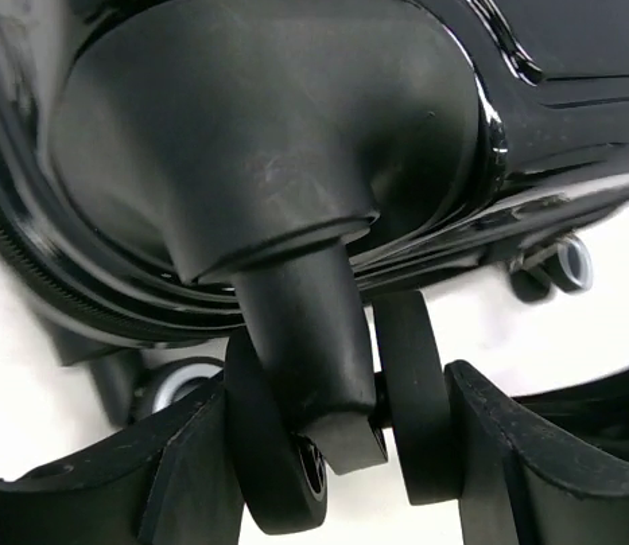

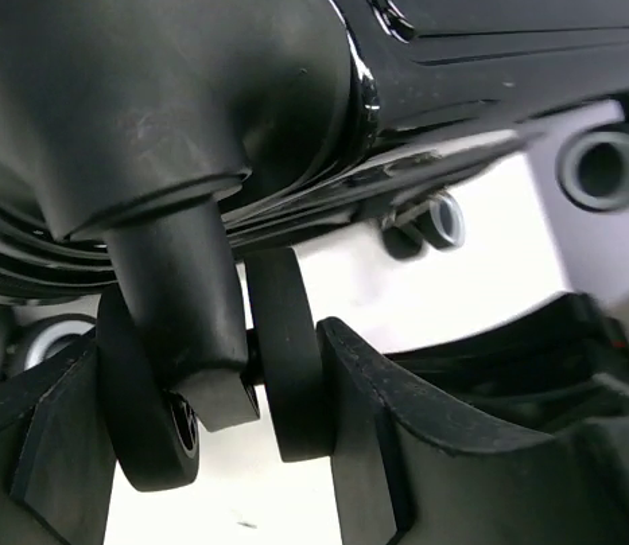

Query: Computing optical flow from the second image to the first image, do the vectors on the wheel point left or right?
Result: right
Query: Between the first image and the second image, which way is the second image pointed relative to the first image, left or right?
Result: right
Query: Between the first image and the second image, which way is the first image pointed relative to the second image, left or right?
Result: left
